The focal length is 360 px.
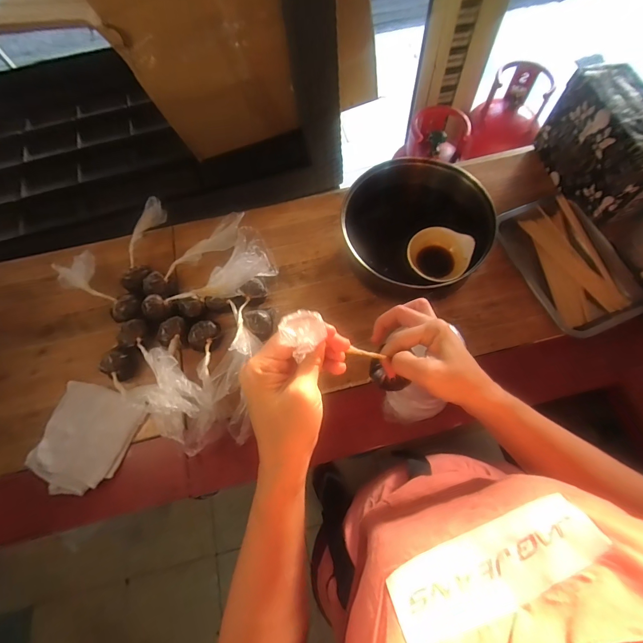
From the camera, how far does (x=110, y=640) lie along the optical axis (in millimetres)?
1187

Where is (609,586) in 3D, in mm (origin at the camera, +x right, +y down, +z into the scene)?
(165, 150, 206)

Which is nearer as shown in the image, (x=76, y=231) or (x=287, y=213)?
(x=287, y=213)

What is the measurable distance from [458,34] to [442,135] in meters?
0.341

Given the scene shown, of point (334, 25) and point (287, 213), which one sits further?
point (287, 213)

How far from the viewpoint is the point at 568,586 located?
0.711 feet

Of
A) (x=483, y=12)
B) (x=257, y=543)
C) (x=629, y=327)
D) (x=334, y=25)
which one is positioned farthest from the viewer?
(x=483, y=12)

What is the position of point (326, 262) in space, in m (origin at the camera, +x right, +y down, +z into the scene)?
(0.011, -0.116, 0.667)

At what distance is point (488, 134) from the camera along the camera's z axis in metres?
1.270

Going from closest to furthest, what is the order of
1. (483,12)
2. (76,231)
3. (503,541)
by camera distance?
(503,541) → (76,231) → (483,12)

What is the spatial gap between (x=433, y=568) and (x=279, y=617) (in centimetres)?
14.8

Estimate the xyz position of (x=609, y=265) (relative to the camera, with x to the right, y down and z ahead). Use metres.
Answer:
(0.515, -0.102, 0.603)

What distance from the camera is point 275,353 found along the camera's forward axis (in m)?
0.283

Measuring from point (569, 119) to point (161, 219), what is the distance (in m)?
0.801

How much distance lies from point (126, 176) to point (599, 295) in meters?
1.018

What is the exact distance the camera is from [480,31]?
105.6 centimetres

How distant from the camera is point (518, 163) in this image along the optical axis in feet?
2.347

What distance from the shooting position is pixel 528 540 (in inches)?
9.47

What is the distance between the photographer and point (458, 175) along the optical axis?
559 mm

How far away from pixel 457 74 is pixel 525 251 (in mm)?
970

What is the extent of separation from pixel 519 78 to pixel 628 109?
0.868 m

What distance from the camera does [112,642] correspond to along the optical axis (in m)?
1.187

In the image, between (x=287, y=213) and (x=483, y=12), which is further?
(x=483, y=12)
